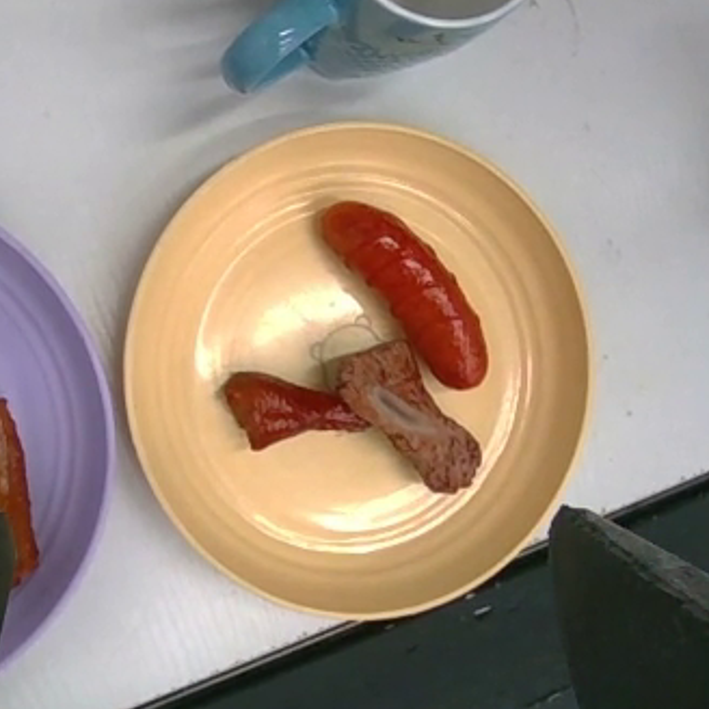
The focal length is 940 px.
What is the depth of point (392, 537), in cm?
39.9
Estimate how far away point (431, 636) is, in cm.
42.1
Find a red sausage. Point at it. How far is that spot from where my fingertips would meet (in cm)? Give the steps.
Where the fingertips would meet: pixel (275, 530), depth ≈ 14.9 cm
Red sausage: pixel (370, 236), depth ≈ 37.4 cm
Ahead = object depth − fingertip depth = 37.4 − 14.9 = 22.5 cm
Right of the fingertips ≈ 3.5 cm
Down from the fingertips ≈ -8.9 cm
Distance = √(ahead² + right² + down²) = √(22.5² + 3.5² + (-8.9)²) = 24.4 cm
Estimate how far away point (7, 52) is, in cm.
36.0
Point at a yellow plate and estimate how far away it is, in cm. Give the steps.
Pixel: (314, 517)
Opposite edges: (356, 124), (356, 617)
Apparent size = 617 − 124 = 493 px
Real size ≈ 19.9 cm
Depth = focal length × real size ÷ apparent size = 940 × 19.9 ÷ 493 = 37.9 cm
